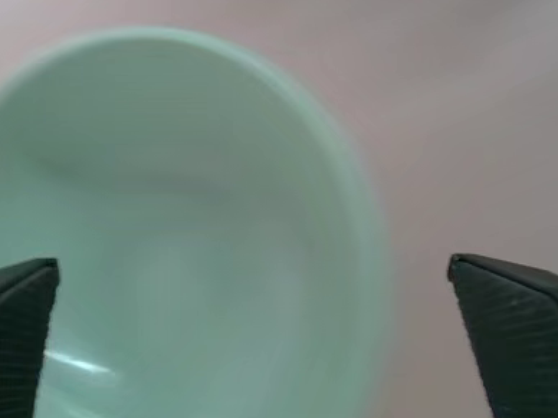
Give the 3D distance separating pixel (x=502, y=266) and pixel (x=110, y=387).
~14.3 centimeters
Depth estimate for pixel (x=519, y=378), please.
~8.5 centimeters
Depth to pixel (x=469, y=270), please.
~10.2 centimeters
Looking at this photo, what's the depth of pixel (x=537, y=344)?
~8.1 centimeters
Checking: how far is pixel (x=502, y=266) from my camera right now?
~9.5 centimeters
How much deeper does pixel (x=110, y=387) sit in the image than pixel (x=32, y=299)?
~10.5 centimeters
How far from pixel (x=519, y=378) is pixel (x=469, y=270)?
~2.2 centimeters
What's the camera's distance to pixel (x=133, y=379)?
~19.0 centimeters
